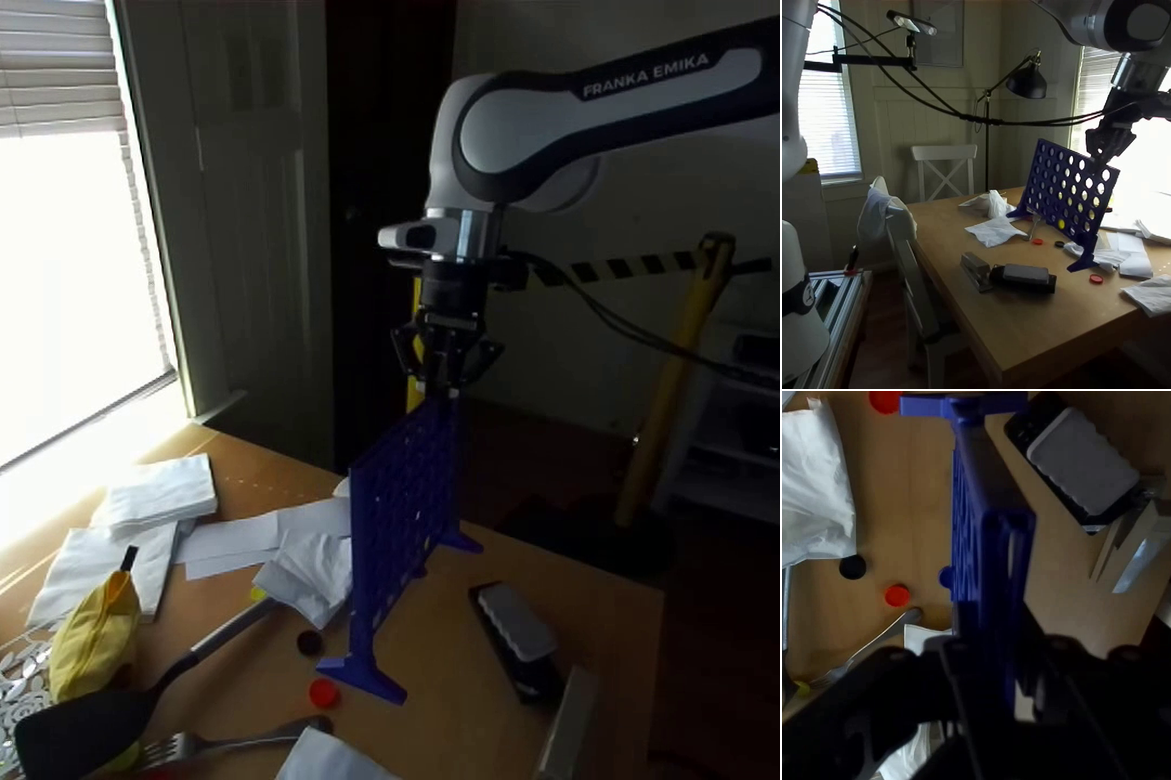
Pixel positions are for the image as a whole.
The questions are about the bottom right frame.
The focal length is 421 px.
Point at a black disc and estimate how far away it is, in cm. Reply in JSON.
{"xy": [853, 568], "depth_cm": 48.4}
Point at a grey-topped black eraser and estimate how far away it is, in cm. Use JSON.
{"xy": [1084, 463], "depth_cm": 38.4}
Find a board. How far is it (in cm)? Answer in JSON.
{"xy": [1003, 498], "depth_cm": 13.6}
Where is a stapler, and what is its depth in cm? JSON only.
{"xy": [1142, 540], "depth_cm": 43.2}
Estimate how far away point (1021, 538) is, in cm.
12.8
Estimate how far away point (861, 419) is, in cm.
38.9
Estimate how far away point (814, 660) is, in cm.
57.8
